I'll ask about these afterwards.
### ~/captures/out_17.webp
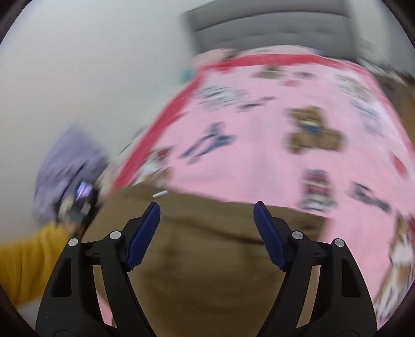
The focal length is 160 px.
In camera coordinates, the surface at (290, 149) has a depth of 40 centimeters.
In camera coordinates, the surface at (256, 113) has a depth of 55 centimeters.
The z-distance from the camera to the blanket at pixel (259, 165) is 41 centimeters.
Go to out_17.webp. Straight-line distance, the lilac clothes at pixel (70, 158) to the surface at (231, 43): 147 centimeters.
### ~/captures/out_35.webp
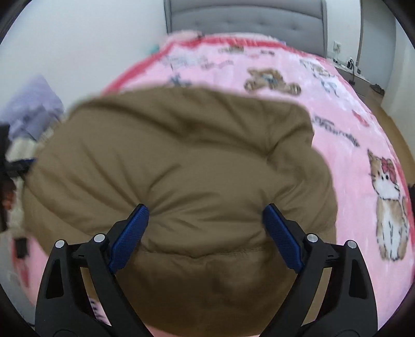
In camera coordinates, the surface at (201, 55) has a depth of 74 centimeters.
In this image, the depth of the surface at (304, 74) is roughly 50 centimeters.
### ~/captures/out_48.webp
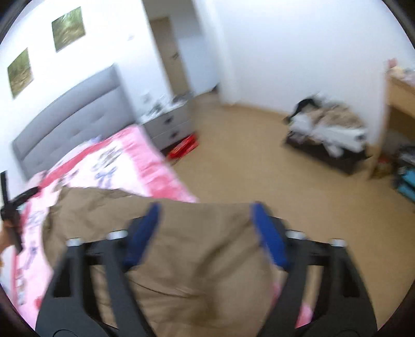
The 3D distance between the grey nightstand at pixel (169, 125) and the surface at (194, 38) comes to 234 centimeters.
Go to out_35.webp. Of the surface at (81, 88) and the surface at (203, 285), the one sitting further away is the surface at (81, 88).
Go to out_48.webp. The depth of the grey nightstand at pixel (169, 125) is 145 centimeters.
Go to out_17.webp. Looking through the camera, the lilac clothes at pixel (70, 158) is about 52 centimeters away.
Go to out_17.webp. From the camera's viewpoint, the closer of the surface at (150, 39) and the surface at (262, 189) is the surface at (262, 189).
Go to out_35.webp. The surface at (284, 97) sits 38 centimeters from the camera.
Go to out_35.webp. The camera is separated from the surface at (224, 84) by 45 centimeters.
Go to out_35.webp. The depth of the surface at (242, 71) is 52 centimeters.
